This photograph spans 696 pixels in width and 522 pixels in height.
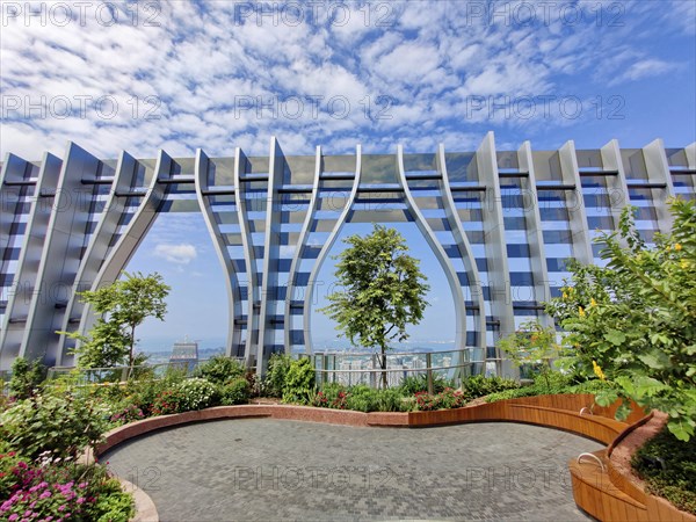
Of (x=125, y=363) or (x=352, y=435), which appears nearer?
(x=352, y=435)

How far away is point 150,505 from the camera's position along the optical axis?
4.05 m

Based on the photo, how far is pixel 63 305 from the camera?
17672 millimetres

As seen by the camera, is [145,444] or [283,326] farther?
[283,326]

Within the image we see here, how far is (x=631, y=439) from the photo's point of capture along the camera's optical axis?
17.4 ft

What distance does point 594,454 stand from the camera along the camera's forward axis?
5.05 meters

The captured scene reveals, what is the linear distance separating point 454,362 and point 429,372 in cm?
105

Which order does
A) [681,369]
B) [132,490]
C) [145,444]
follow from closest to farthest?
[681,369] < [132,490] < [145,444]

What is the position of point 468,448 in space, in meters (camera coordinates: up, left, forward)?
(-3.65, -2.34, 6.72)

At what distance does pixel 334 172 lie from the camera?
59.7 feet

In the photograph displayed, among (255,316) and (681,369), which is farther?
(255,316)

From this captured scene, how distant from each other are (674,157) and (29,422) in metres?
25.4

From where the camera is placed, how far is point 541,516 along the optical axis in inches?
163

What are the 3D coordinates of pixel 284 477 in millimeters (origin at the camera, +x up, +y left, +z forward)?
(-3327, 972, 5305)

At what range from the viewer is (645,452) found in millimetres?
4121

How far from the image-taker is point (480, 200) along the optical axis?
17.9m

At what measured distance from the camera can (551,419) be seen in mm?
8047

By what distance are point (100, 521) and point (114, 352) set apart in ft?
39.0

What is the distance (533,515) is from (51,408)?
6269 mm

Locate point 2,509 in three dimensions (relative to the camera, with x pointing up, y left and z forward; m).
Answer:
(-2.30, 3.19, 3.19)

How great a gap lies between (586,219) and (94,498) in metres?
19.1

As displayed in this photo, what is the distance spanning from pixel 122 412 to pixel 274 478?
5.06 meters

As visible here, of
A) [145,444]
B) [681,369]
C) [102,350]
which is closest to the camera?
[681,369]
